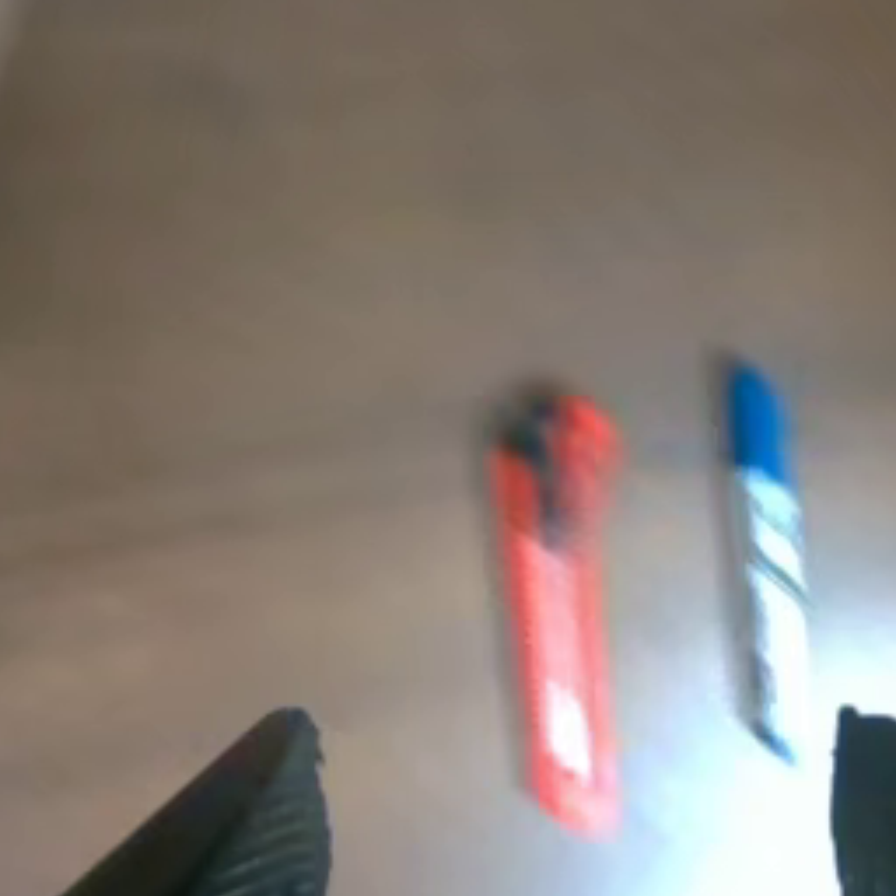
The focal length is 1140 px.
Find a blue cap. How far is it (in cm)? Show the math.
Position in the image: (754, 404)
Endpoints: (753, 368), (760, 473)
Size in pixels = √((760 - 753)² + (473 - 368)²) = 105 px
Actual size ≈ 3.8 cm
Distance from the camera = focal length × actual size / size in pixels = 1140 × 3.8 / 105 = 41.3 cm
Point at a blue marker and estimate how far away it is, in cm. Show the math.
Position in the image: (761, 495)
Endpoints: (756, 371), (784, 758)
Size in pixels = √((784 - 756)² + (758 - 371)²) = 388 px
Actual size ≈ 14.3 cm
Distance from the camera = focal length × actual size / size in pixels = 1140 × 14.3 / 388 = 42.0 cm
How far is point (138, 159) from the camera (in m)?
0.374
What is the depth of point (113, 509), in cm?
36.8
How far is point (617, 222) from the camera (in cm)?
41.7
